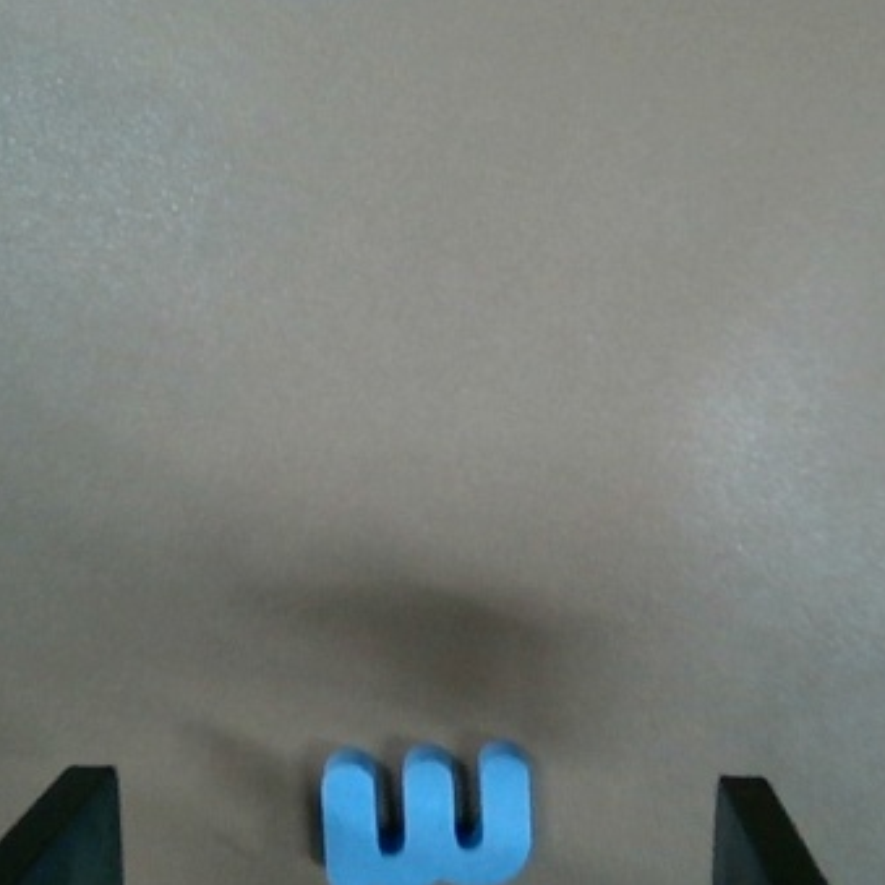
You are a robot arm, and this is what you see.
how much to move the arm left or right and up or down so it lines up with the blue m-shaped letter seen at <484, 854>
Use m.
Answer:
0.010 metres to the right and 0.012 metres down.
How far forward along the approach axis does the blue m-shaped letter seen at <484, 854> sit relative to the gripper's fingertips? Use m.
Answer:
0.013 metres.
